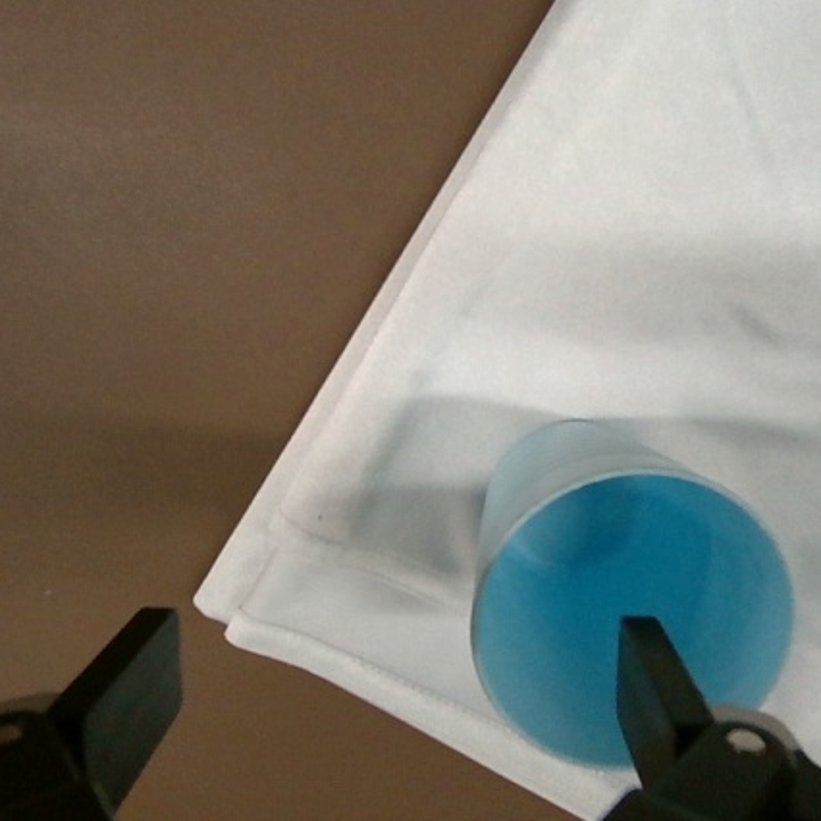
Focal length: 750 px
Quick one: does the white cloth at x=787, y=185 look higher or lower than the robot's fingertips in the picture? higher
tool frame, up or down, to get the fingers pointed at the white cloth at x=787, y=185 up
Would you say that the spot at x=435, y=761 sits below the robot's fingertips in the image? yes
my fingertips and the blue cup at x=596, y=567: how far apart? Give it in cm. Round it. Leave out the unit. 10
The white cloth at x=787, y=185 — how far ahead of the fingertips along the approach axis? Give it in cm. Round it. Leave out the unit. 8
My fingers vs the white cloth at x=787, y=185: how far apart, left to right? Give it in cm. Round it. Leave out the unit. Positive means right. 12
